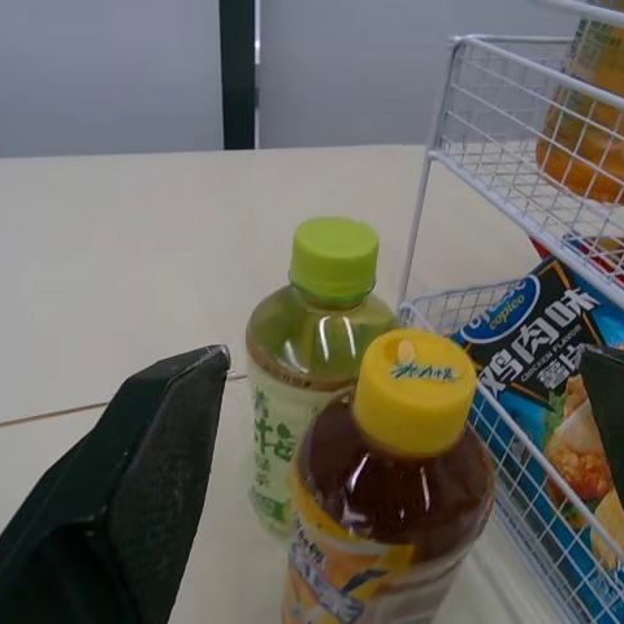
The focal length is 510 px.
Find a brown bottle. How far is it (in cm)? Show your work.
Location: (395, 484)
Endpoints: (296, 472), (493, 490)
Apparent size = sqrt((493 - 296)^2 + (490 - 472)^2) = 198 px
True size ≈ 5.5 cm
Depth = focal length * true size / apparent size = 510 * 5.5 / 198 = 14.2 cm
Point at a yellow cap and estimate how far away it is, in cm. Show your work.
Location: (416, 384)
Endpoints: (399, 453), (429, 333)
Apparent size = sqrt((429 - 399)^2 + (453 - 333)^2) = 124 px
True size ≈ 3.2 cm
Depth = focal length * true size / apparent size = 510 * 3.2 / 124 = 13.2 cm
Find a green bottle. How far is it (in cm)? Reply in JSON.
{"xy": [312, 330], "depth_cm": 17.7}
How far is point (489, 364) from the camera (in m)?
0.270
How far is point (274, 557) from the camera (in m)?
0.242
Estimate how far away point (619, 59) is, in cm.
19.6
